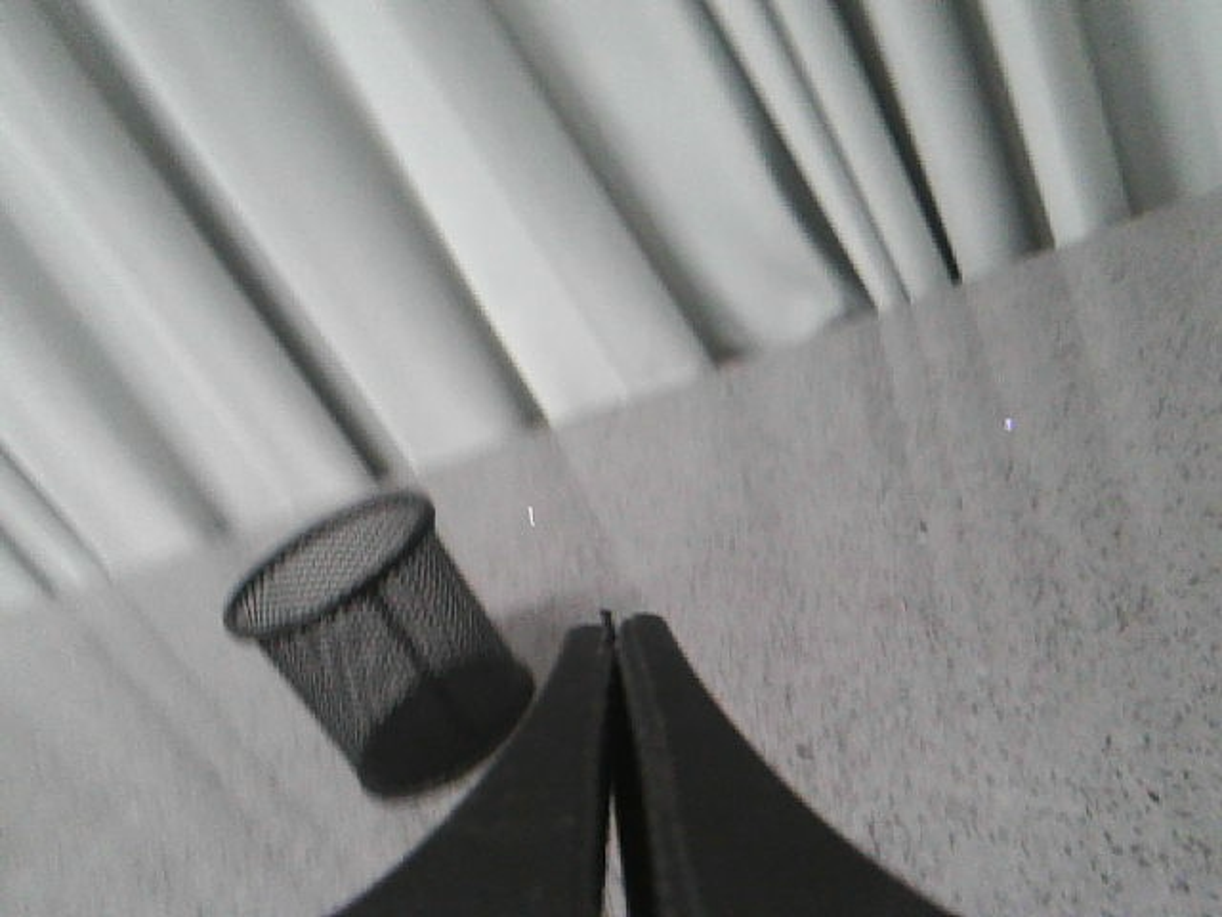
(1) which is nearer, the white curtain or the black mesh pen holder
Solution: black mesh pen holder
